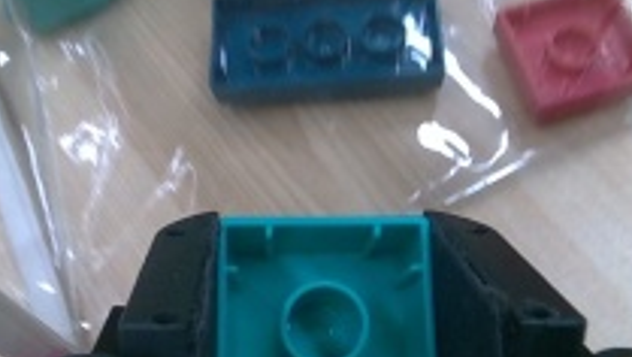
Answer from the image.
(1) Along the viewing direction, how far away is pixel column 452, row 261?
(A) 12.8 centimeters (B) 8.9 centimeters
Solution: B
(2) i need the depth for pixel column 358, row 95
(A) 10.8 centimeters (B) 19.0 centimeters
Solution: B
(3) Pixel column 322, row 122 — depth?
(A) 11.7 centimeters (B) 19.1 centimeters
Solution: B
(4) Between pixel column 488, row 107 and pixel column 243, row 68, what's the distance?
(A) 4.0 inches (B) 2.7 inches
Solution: B
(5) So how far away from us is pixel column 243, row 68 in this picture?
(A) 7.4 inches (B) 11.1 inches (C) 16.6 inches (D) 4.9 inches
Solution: A
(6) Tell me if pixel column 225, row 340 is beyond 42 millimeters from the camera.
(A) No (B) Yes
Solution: B
